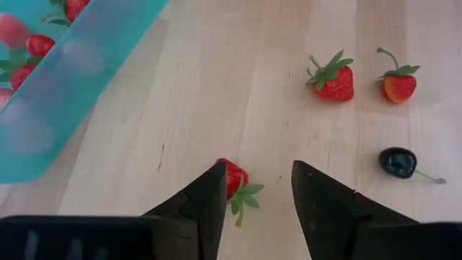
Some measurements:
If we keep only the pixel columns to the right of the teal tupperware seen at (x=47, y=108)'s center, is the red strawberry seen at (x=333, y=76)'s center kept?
Yes
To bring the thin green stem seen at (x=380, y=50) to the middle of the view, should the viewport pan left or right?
Right
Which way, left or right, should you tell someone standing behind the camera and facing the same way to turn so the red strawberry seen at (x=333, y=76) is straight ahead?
Right
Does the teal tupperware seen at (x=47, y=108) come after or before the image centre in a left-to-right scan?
Before
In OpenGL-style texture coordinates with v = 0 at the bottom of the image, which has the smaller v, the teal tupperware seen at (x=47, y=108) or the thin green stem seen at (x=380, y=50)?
The teal tupperware
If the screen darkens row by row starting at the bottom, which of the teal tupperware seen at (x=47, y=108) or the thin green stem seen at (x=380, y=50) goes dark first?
The teal tupperware
